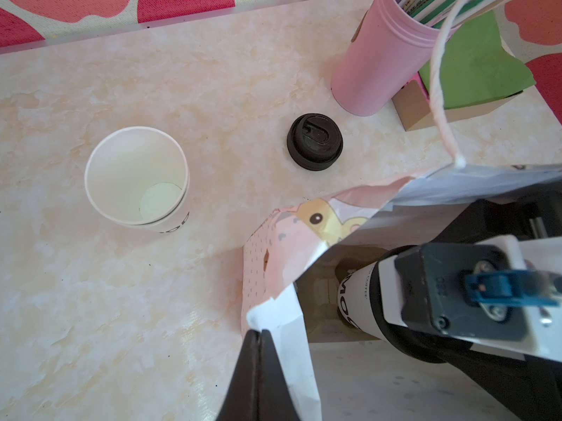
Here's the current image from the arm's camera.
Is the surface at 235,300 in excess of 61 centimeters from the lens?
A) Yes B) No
B
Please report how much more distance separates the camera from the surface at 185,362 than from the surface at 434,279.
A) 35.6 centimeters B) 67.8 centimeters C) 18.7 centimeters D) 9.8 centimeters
C
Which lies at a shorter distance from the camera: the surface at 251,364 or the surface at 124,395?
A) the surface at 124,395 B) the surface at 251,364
B
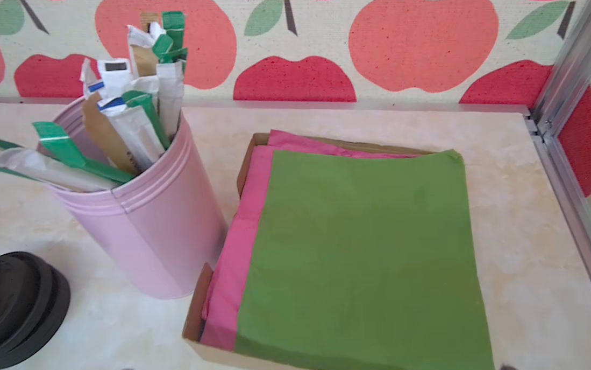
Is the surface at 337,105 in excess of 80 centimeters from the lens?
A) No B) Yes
A
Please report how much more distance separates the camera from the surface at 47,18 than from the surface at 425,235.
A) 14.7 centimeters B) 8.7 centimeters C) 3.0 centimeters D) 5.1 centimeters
A
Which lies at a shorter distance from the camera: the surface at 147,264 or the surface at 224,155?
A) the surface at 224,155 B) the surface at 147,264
B
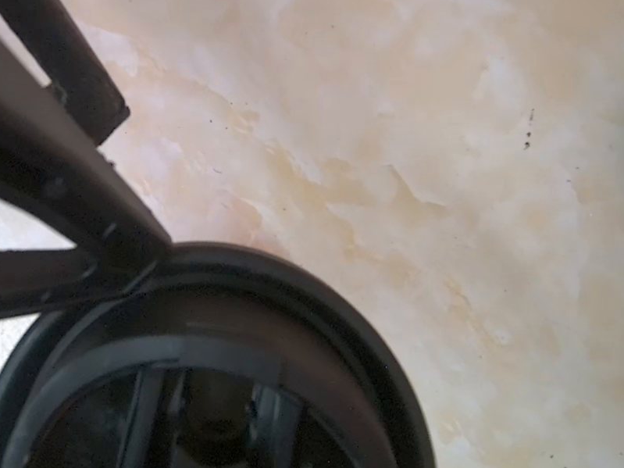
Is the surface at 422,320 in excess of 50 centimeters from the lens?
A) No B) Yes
A
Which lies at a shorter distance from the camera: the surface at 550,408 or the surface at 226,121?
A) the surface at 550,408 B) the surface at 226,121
B
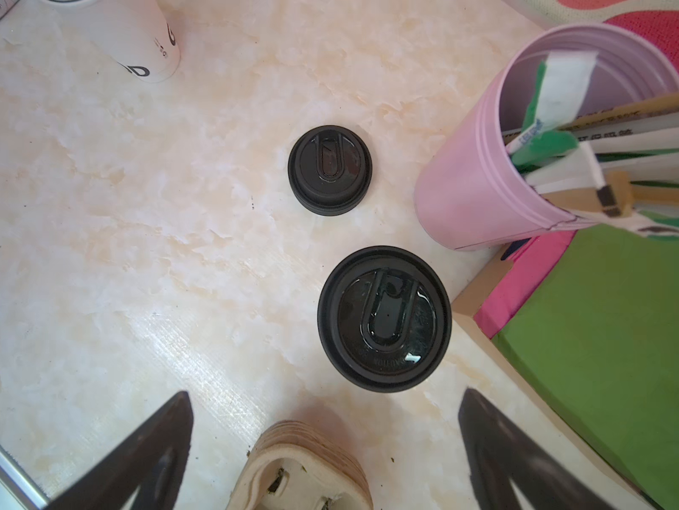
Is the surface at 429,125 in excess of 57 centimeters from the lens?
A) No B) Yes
A
